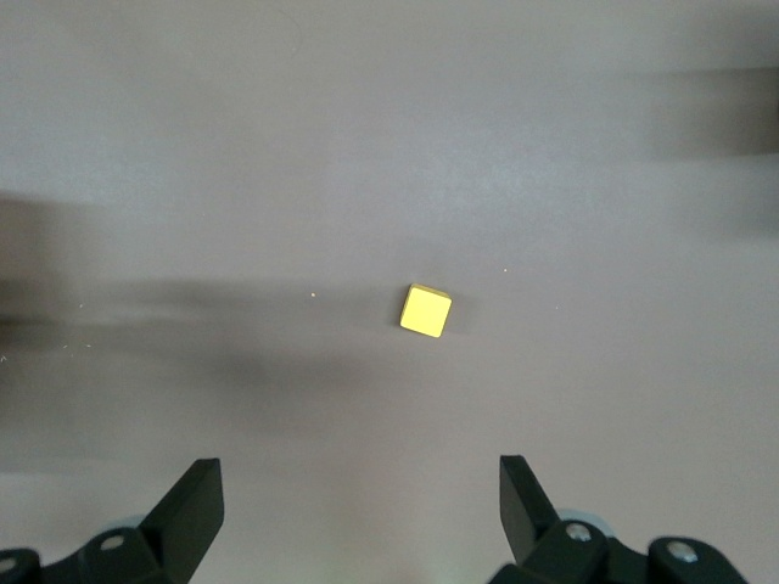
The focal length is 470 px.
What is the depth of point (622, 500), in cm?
64.4
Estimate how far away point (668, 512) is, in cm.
64.4
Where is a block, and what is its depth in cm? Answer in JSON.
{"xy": [426, 310], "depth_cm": 56.6}
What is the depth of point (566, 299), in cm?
60.4
